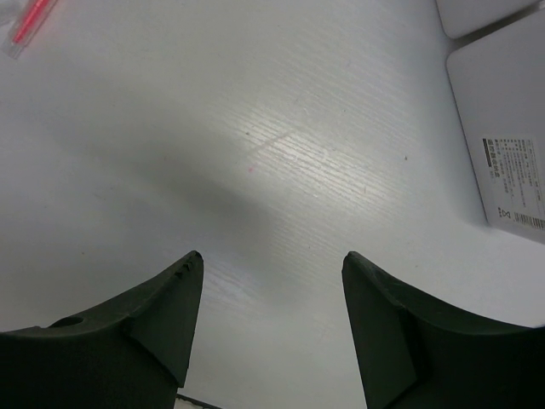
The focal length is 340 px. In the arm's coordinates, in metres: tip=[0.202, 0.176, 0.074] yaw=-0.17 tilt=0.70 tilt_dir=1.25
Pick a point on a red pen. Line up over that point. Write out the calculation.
Red pen: pixel (20, 33)
Spot straight below the gripper: (256, 221)
Gap right in the picture ≈ -0.139 m
Gap up in the picture ≈ 0.119 m
Picture right, in the arm's axes = (cos(yaw), sin(yaw)) = (cos(-0.17), sin(-0.17)) = (0.986, -0.169)
Picture up, in the arm's axes = (-sin(yaw), cos(yaw)) = (0.169, 0.986)
Move = gap right × picture right + gap up × picture up = -0.139 × (0.986, -0.169) + 0.119 × (0.169, 0.986) = (-0.117, 0.141) m
Goal = tip + move = (0.202, 0.176) + (-0.117, 0.141) = (0.085, 0.317) m
Distance to move = √((-0.117)² + 0.141²) = 0.183 m
Lined up before moving (within 0.02 m)? 0.183 ≥ 0.02, so no
